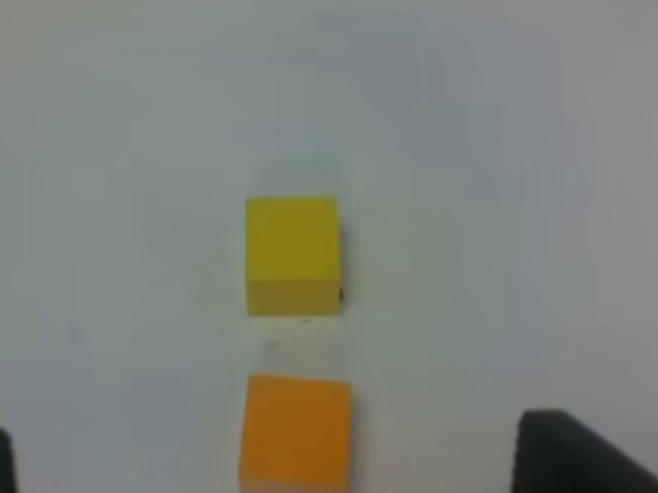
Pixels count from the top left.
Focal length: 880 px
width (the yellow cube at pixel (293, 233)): 0.039 m
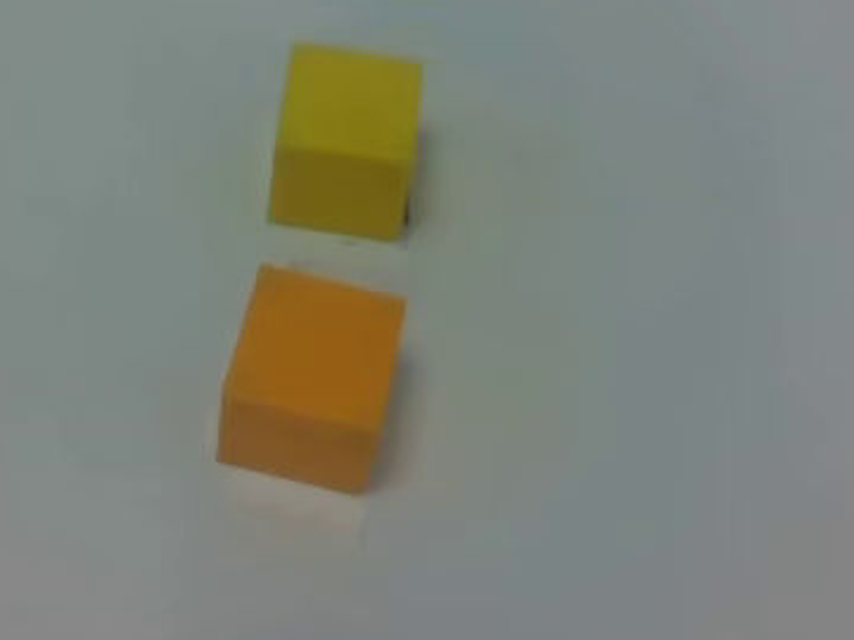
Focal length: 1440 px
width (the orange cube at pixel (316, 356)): 0.040 m
